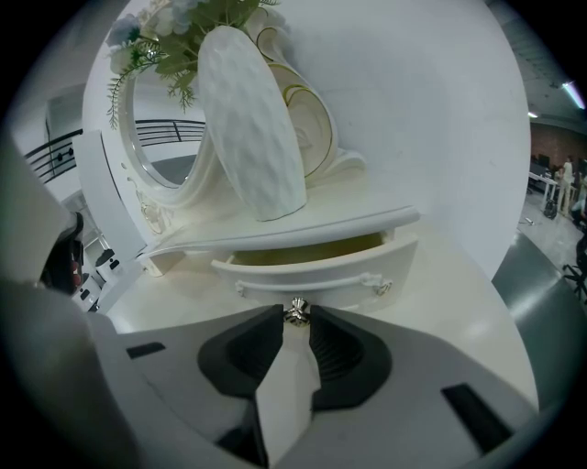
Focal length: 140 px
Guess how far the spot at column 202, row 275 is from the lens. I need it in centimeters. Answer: 25.8
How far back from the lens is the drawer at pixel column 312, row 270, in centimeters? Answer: 9.5
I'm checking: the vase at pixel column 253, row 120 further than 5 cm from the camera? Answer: yes
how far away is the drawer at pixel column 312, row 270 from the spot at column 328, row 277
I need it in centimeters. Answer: 1.4
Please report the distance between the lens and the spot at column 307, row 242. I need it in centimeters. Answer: 8.9
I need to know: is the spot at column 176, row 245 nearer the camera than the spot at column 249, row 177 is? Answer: no
